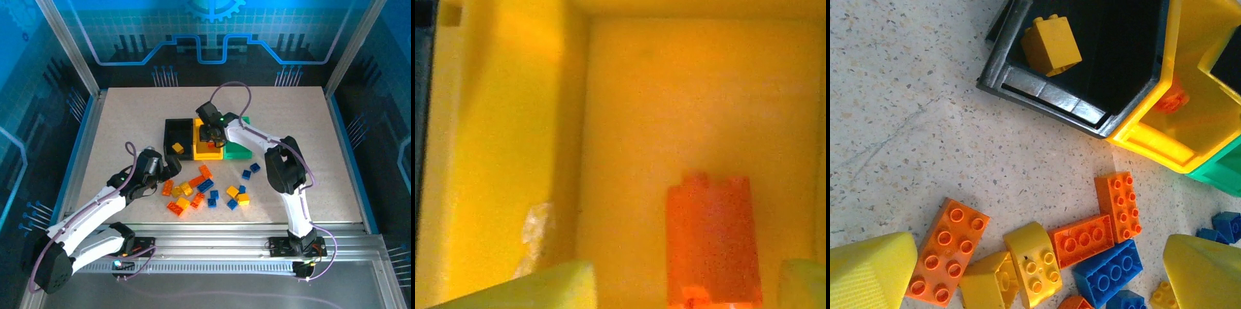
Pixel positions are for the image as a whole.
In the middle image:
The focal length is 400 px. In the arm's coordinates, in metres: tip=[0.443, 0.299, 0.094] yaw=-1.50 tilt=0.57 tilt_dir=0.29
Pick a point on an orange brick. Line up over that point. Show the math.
Orange brick: pixel (711, 245)
Spot straight below the gripper: (706, 243)
Error right in the picture ~ 0.002 m
Error up in the picture ~ -0.001 m
Picture right, in the arm's axes = (cos(yaw), sin(yaw)) = (cos(-1.50), sin(-1.50)) = (0.071, -0.997)
Picture up, in the arm's axes = (-sin(yaw), cos(yaw)) = (0.997, 0.071)
Move = error right * picture right + error up * picture up = 0.002 * (0.071, -0.997) + (-0.001) * (0.997, 0.071) = (-0.001, -0.002) m
New position = tip + move = (0.443, 0.299) + (-0.001, -0.002) = (0.442, 0.297) m
Length of the move = sqrt((-0.001)**2 + (-0.002)**2) = 0.002 m
Lined up before moving (within 0.02 m)? 0.002 < 0.02, so yes
